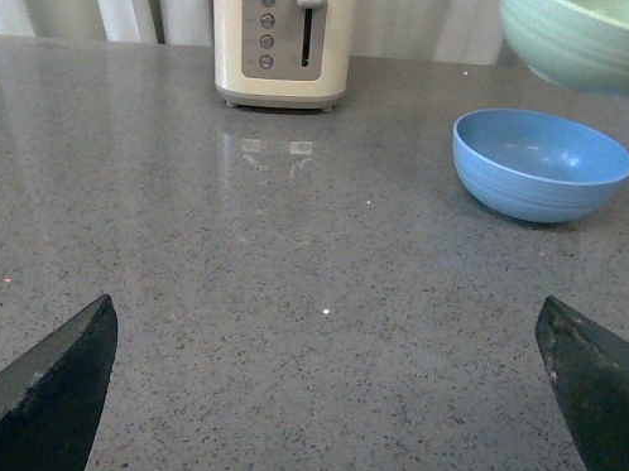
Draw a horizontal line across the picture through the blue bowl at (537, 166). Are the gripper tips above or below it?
below
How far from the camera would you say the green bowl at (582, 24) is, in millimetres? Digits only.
296
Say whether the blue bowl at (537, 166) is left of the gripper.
no
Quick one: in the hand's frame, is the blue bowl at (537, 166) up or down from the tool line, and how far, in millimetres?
123 down
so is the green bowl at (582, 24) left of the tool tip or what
no
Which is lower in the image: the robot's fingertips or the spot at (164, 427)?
the spot at (164, 427)
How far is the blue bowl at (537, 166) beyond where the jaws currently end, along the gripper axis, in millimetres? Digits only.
332
